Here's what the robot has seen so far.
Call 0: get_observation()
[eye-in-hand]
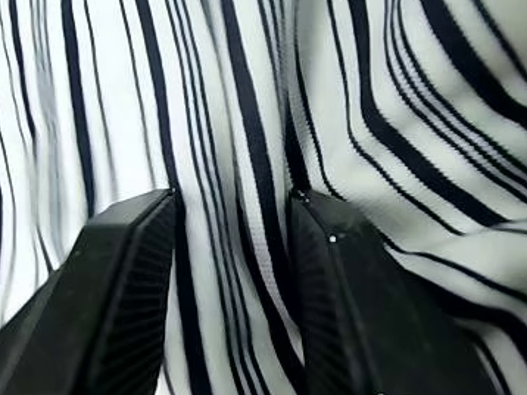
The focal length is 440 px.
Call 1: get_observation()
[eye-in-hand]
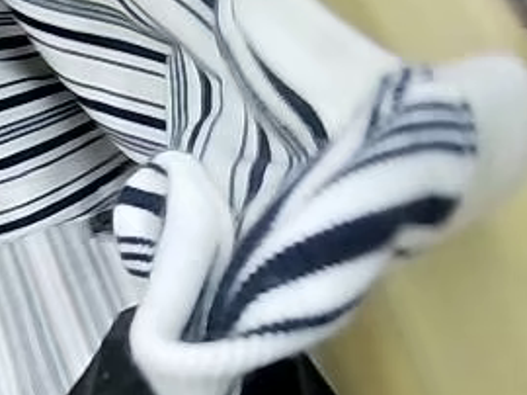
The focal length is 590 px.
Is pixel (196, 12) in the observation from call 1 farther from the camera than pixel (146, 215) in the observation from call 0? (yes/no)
yes
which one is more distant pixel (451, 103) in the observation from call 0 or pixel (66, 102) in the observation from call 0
pixel (66, 102) in the observation from call 0
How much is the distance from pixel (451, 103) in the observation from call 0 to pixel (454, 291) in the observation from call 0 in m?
about 0.034 m
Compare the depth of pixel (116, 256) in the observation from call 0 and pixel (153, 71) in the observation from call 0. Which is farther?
pixel (153, 71) in the observation from call 0
